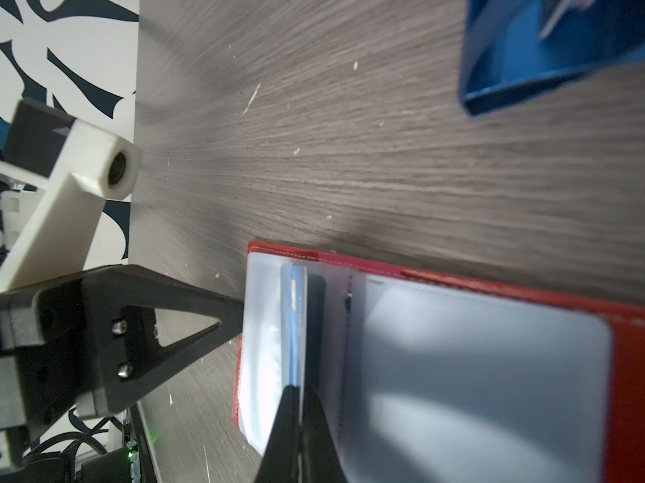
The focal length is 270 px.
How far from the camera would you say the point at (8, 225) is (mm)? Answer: around 125 mm
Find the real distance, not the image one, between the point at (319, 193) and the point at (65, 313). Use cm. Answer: around 12 cm
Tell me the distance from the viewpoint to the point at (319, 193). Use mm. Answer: around 119 mm
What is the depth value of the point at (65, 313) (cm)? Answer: around 11 cm
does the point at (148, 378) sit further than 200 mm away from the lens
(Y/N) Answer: N
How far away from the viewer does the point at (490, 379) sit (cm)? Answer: around 7 cm
